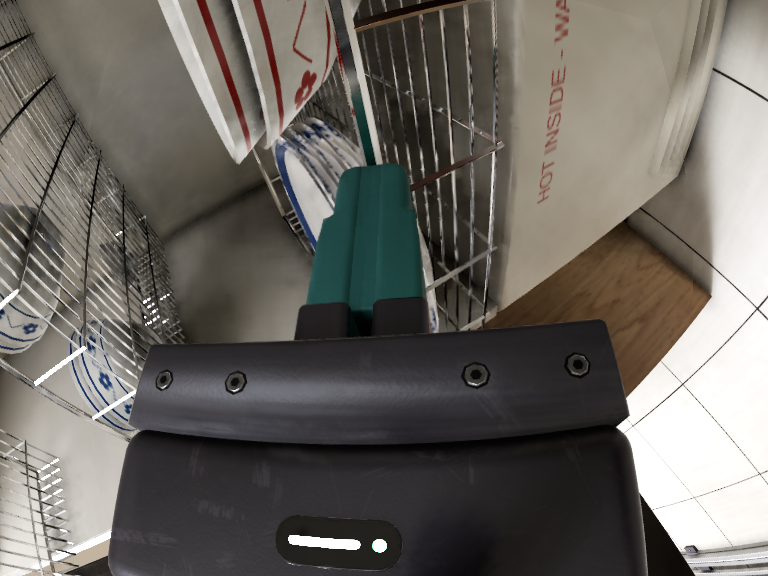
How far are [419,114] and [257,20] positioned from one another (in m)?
0.26

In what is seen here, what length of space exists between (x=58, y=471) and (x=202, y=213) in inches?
16.98

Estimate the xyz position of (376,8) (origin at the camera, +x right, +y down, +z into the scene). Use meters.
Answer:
(-0.006, -0.239, 0.278)

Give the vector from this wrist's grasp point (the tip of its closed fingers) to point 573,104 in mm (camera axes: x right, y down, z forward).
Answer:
(139, -108, 114)

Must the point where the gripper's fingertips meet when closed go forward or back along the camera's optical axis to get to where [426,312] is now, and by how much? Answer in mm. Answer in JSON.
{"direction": "back", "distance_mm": 50}

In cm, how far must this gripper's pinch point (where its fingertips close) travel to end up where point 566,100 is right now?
19.9

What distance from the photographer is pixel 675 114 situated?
1.093 ft

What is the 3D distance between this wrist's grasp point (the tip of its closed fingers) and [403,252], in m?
0.04

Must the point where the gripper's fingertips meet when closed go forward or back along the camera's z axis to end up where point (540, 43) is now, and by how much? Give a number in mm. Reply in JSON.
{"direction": "forward", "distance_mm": 61}

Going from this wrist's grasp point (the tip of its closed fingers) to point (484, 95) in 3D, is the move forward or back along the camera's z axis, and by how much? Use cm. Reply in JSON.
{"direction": "forward", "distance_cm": 10.9}

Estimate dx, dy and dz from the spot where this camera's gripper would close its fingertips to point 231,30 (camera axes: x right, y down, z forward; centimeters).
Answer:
(-4.1, -4.4, -4.3)

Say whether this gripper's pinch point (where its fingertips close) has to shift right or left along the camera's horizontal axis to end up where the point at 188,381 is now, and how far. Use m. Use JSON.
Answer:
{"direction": "left", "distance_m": 0.038}

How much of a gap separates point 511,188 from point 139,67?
17.95 inches

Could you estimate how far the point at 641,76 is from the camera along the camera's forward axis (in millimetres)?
264

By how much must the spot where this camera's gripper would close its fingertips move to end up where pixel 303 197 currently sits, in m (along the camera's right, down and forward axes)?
(-0.071, -0.054, 0.210)

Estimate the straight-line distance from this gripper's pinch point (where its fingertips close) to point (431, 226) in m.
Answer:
0.32

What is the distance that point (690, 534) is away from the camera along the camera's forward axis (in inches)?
31.14

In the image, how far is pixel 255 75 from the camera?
0.326ft

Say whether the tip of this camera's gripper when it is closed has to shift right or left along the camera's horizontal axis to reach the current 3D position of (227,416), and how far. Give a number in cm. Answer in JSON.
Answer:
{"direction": "left", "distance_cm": 2.7}

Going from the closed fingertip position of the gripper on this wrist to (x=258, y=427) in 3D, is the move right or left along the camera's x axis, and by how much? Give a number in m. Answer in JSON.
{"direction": "left", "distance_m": 0.021}
